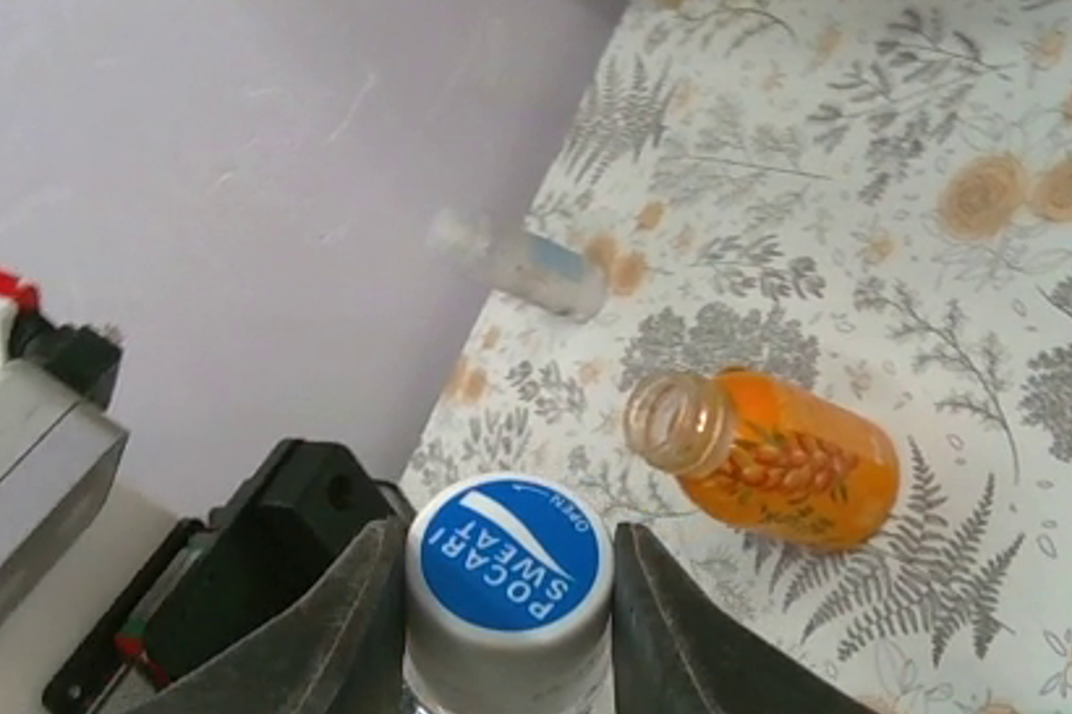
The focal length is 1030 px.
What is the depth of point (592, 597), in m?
0.12
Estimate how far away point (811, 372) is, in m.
0.49
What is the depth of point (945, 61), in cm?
48.1
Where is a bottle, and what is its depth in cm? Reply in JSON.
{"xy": [770, 456], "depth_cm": 39.6}
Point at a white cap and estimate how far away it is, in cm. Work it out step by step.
Position in the image: (508, 547)
Edge pixels: (410, 604), (609, 608)
Size in the image = √((609 − 410)² + (608 − 604)²) = 199 px
Physical size ≈ 2.3 cm
Distance = focal length × physical size ÷ size in the image = 1030 × 2.3 ÷ 199 = 11.9 cm
